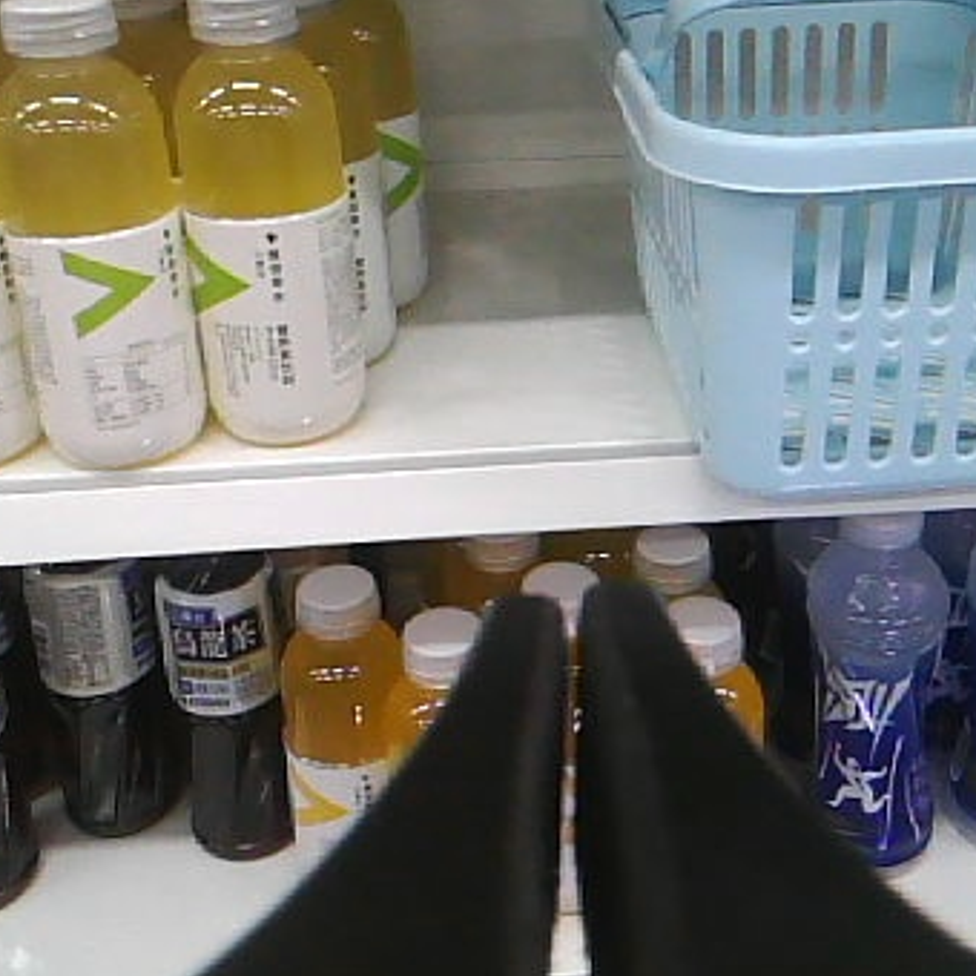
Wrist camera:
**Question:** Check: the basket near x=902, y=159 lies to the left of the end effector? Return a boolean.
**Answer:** False

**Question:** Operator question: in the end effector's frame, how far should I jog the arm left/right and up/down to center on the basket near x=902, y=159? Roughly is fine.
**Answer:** The gripper should go 11 centimetres to the right and 4 centimetres down.

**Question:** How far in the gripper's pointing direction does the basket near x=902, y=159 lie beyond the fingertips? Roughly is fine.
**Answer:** 34 centimetres ahead.

